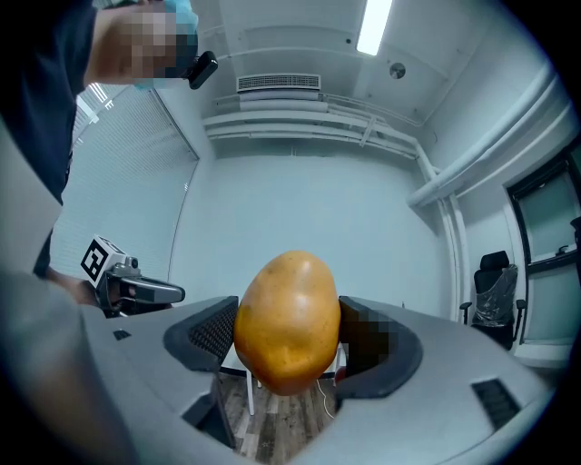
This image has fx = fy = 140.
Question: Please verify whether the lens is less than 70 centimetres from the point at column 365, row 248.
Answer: no

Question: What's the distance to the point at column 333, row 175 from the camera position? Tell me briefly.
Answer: The point at column 333, row 175 is at a depth of 175 centimetres.

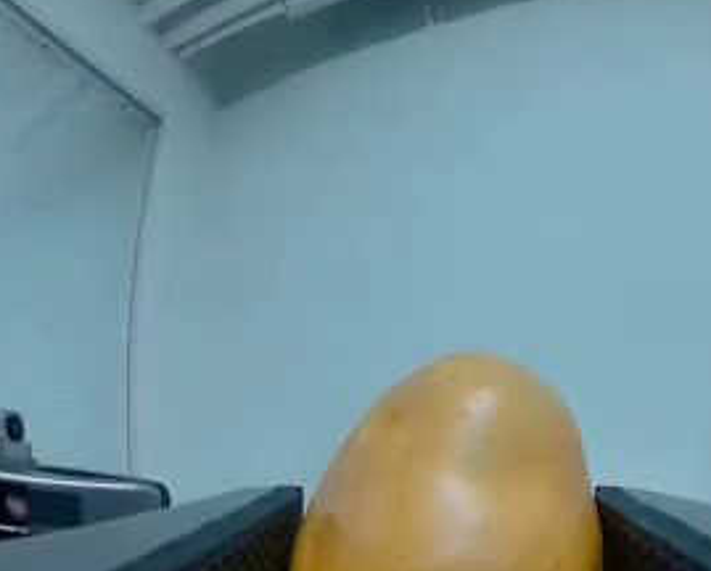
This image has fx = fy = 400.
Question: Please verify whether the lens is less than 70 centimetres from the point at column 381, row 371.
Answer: no

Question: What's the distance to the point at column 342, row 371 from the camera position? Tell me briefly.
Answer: The point at column 342, row 371 is at a depth of 131 centimetres.

